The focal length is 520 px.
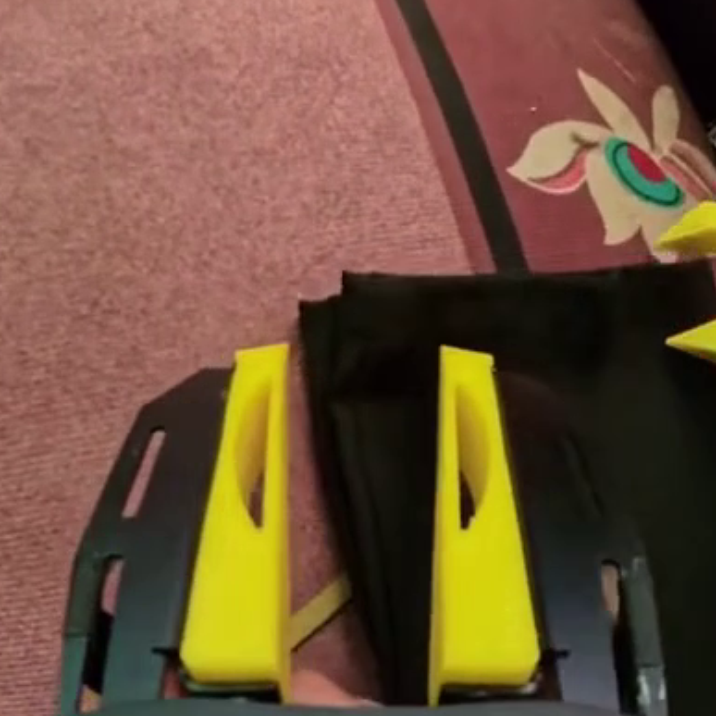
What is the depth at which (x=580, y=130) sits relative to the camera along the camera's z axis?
259mm

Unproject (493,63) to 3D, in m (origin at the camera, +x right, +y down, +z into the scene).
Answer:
(0.073, -0.159, 0.250)

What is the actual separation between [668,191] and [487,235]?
0.483ft

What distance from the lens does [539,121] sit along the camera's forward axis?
0.822 ft

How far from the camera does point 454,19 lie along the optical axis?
9.80 inches

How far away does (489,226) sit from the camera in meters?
0.225

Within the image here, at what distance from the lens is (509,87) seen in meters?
0.249

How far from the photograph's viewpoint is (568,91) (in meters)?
0.264

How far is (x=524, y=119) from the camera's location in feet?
0.813

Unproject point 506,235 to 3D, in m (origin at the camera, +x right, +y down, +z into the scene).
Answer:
(0.067, -0.056, 0.228)

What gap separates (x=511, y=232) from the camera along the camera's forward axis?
0.229 meters

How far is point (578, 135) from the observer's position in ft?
0.846

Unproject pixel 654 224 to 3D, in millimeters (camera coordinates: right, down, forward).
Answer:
(168, -76, 262)
